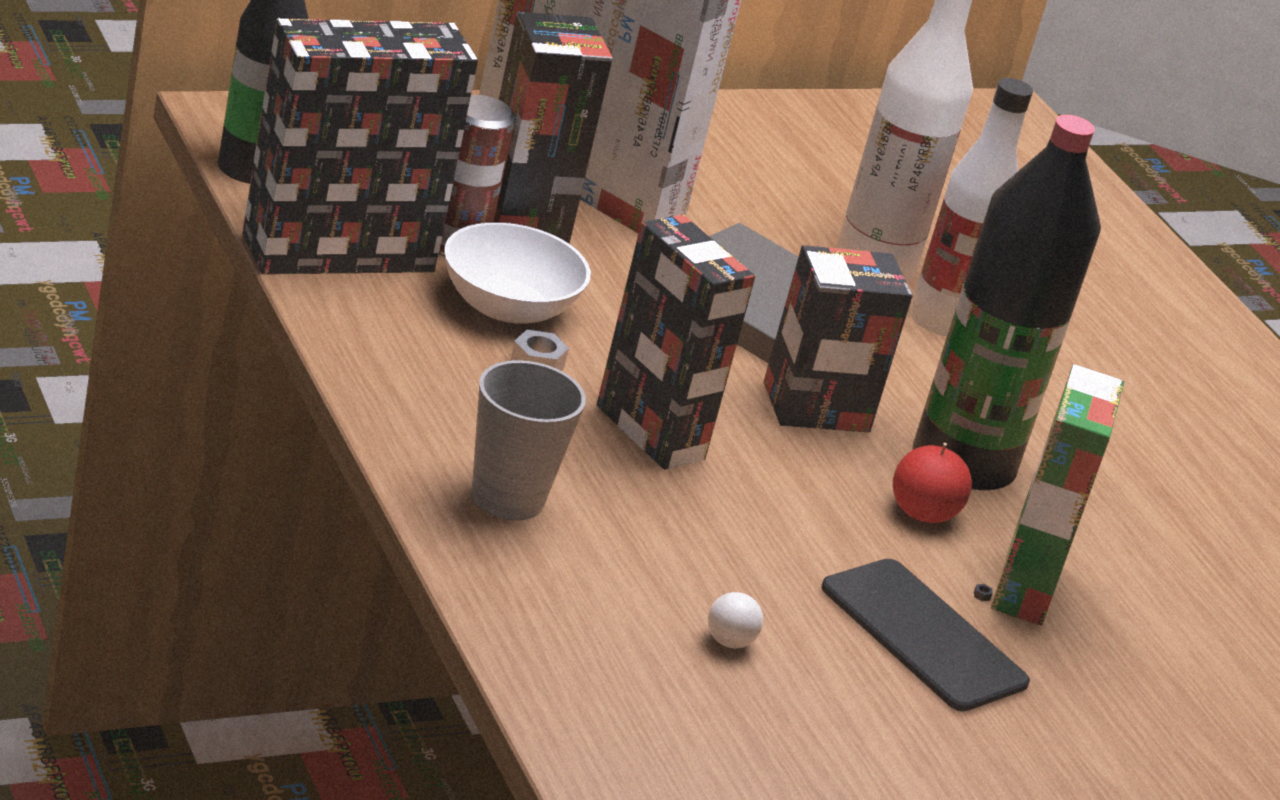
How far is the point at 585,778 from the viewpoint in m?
1.947

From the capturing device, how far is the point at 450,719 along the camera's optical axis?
320.5 centimetres

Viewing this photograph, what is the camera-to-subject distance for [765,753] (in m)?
2.009

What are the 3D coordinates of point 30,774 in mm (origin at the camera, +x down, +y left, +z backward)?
(382, 621, -2989)

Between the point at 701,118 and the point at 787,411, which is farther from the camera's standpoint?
the point at 701,118

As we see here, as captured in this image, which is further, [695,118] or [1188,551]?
[695,118]

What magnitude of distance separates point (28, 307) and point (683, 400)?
5.499 ft

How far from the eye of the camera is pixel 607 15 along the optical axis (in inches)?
99.24

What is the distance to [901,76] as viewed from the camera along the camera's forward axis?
250.9 cm

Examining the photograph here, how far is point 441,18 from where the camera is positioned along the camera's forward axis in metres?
2.724

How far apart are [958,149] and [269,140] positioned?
788mm

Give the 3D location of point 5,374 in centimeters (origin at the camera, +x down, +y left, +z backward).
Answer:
(-3.1, 77.3, -357.2)

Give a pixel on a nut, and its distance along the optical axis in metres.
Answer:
[540, 349], 2.369 metres

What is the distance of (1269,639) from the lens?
2.258 m

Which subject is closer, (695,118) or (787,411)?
(787,411)

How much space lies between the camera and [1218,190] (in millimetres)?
4729

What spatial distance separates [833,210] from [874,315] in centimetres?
39.1

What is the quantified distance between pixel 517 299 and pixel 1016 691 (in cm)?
52.7
